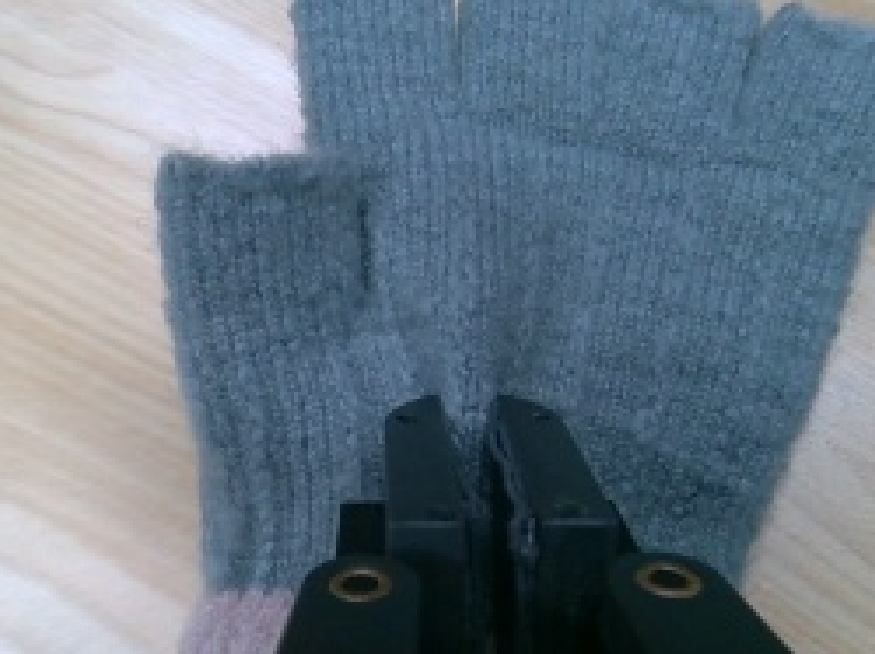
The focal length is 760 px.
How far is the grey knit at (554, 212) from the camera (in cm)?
15.7
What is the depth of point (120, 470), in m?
0.16
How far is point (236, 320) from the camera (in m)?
0.14
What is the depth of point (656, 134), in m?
0.16
